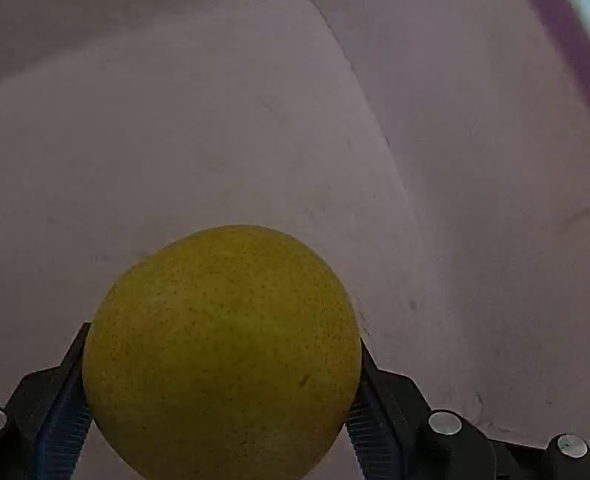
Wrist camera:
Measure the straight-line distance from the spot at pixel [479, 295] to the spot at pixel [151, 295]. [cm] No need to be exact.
14 cm

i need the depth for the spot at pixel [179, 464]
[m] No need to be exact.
0.08 m

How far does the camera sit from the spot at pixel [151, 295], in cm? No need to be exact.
8 cm

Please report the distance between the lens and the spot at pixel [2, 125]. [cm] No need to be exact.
17 cm

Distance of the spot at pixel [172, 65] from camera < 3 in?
no

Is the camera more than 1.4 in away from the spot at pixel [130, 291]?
yes

